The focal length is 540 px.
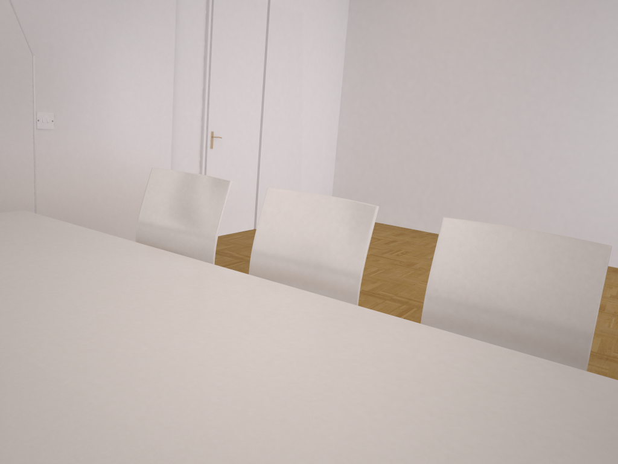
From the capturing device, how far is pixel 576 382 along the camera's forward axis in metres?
1.07

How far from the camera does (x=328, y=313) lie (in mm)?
1345

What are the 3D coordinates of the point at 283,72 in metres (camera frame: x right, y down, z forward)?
(-0.27, -1.59, 5.73)

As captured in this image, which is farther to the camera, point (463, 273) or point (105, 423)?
point (463, 273)

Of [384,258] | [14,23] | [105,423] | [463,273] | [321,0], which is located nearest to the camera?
[105,423]

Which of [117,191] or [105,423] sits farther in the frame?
[117,191]

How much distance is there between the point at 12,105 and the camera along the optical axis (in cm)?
328

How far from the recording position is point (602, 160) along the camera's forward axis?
17.3 feet

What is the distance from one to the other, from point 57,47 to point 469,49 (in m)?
4.22

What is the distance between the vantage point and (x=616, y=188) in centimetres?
523

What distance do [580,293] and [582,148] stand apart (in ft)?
14.7

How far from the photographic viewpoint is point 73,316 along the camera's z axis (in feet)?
3.92

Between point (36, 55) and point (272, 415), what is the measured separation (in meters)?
3.27

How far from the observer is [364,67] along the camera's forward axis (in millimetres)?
6569

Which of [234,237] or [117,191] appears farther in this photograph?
[234,237]

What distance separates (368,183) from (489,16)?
7.59 feet

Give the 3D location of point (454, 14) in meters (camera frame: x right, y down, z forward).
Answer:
(1.61, -2.27, 5.90)

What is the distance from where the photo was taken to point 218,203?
2181 millimetres

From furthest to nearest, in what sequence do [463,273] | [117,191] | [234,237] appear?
[234,237] → [117,191] → [463,273]

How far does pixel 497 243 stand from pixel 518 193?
4466 millimetres

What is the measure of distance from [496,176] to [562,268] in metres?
4.58

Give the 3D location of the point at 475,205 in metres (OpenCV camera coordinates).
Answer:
(1.87, -0.17, 6.01)

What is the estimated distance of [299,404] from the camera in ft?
2.97
